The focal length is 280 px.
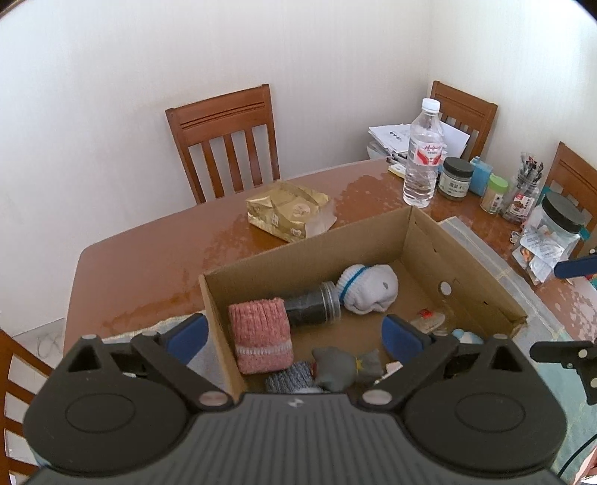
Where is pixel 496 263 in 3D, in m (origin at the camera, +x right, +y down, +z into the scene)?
(0.357, 0.023, 0.398)

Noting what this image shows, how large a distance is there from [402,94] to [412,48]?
0.262m

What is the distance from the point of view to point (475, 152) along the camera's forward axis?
100.5cm

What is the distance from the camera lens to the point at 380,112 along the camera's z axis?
118.5 centimetres

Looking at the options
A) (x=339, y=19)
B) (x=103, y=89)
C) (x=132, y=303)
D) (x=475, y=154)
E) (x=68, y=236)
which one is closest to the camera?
(x=132, y=303)

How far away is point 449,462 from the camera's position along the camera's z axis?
3.5cm

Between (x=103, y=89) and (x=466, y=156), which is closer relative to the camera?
(x=103, y=89)

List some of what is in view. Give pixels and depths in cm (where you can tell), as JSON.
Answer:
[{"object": "gold bag", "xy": [291, 212], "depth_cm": 43.5}, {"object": "white sock roll", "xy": [369, 287], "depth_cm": 33.0}, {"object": "cardboard box", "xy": [466, 257], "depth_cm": 28.4}, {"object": "pink knitted sock roll", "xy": [261, 333], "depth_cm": 27.3}, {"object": "blue plush toy", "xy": [464, 338]}, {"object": "dark jar", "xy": [312, 307], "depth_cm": 32.0}]

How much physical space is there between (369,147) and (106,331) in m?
1.198

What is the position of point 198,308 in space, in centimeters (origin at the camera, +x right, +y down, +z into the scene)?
(-13.9, 8.3, 37.8)

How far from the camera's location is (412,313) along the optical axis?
1.148ft

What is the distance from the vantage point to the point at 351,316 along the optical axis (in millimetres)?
354

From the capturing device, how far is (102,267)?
0.447 m

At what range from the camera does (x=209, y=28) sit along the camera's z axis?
26.94 inches

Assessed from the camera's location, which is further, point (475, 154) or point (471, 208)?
point (475, 154)

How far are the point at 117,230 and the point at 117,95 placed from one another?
0.560m

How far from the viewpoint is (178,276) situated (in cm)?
42.3

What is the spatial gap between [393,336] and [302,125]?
1.113 meters
